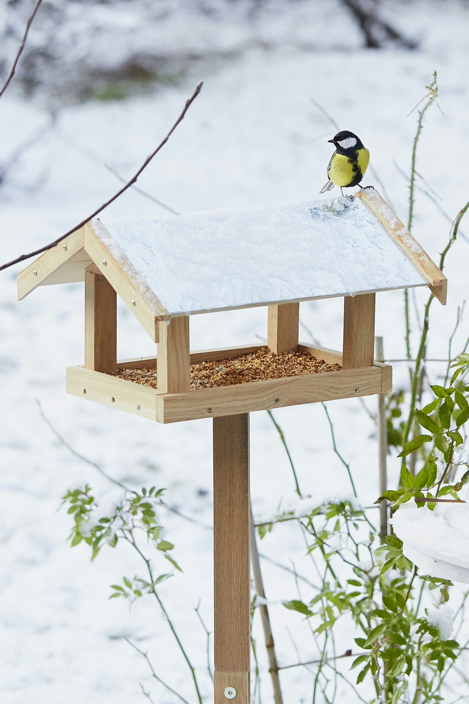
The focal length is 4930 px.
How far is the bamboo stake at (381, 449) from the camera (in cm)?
869.1
